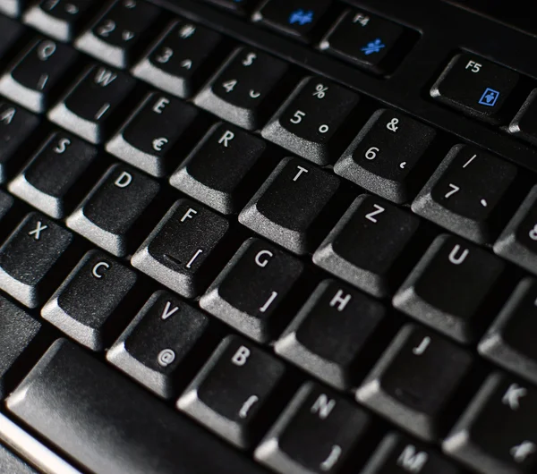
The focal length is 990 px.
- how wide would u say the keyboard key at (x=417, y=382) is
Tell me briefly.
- The width of the keyboard key at (x=417, y=382) is 16 millimetres.
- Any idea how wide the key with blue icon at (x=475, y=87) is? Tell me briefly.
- The estimated width of the key with blue icon at (x=475, y=87) is 14 millimetres.
